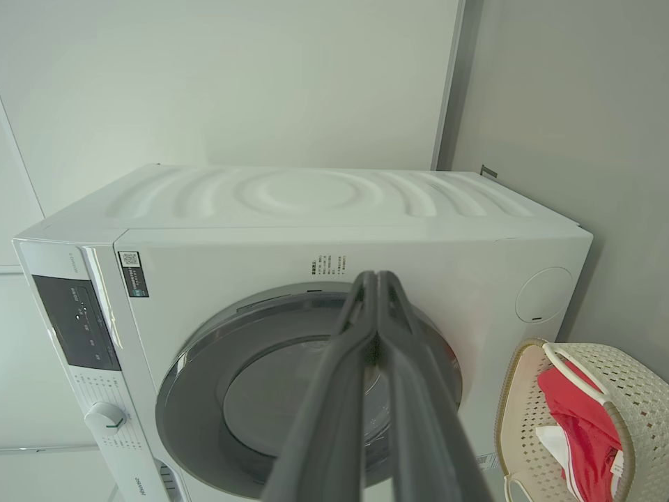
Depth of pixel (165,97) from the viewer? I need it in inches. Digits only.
27.9

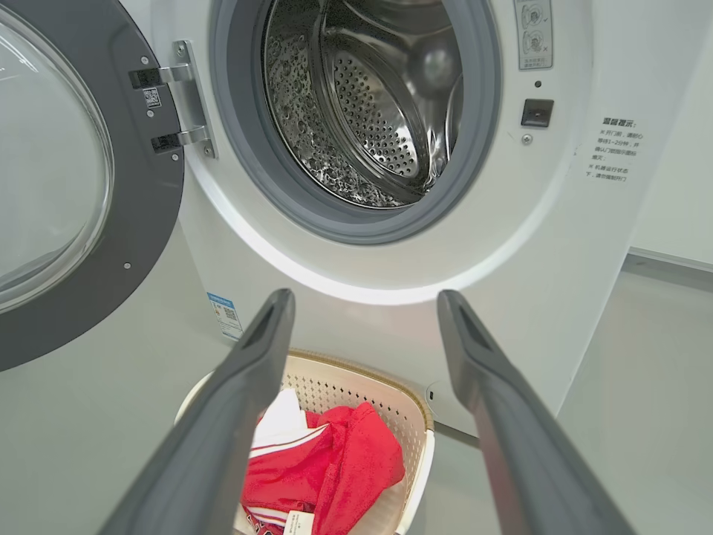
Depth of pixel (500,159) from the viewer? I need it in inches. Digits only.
12.0

